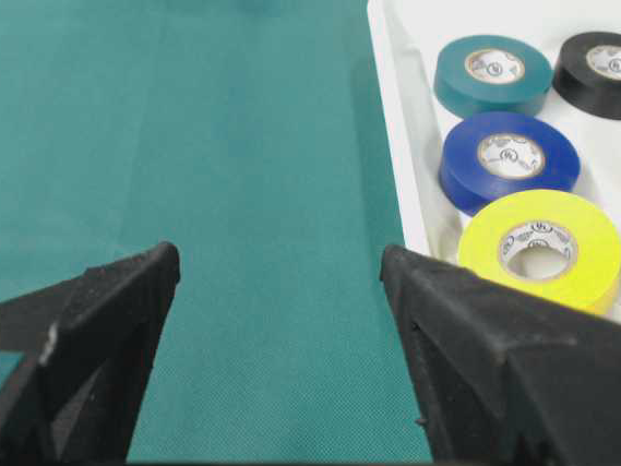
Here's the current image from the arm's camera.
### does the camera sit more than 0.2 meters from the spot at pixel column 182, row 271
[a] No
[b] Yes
[b]

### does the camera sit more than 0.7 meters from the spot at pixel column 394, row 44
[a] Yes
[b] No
[b]

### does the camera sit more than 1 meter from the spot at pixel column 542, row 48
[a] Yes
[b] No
[b]

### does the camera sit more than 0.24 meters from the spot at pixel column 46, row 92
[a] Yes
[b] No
[a]

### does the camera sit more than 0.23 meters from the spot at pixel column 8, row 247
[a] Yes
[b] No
[a]

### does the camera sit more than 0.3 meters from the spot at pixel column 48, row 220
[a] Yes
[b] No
[a]

